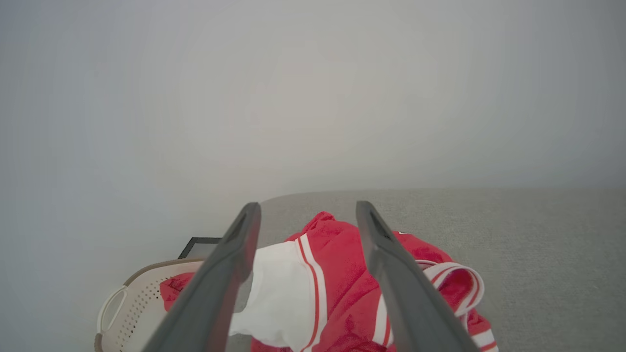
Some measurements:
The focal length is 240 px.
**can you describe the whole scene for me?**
two dark gripper fingers reach in from the bottom of the view, over a crumpled pile of red and white fabric on a grey surface. a pale basket with small holes and a looped handle sits at the lower left, with some red cloth by its rim. behind it all is a plain, pale grey wall.

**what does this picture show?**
it shows a gripper's two fingers in front of a heap of red and white cloth, with a light-coloured basket off to the left.

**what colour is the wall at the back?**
it's a plain pale grey.

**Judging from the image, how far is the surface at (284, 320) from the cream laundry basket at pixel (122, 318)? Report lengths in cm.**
59.9

